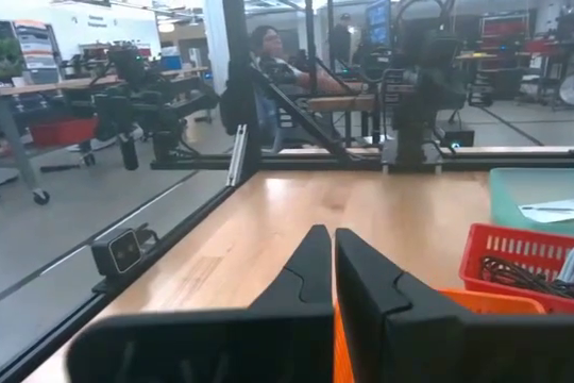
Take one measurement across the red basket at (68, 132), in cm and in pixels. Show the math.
Real size ≈ 23.6 cm
Edge pixels: (63, 120), (66, 145)
Size in the image = √((66 − 63)² + (145 − 120)²) = 25 px
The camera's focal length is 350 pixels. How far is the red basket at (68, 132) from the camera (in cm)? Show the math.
Depth = focal length × real size / size in the image = 350 × 23.6 / 25 = 330.4 cm
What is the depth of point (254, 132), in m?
0.79
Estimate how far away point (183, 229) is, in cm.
54.5
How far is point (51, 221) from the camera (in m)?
2.36
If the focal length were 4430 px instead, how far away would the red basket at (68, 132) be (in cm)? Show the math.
Depth = focal length × real size / size in the image = 4430 × 23.6 / 25 = 4181.9 cm
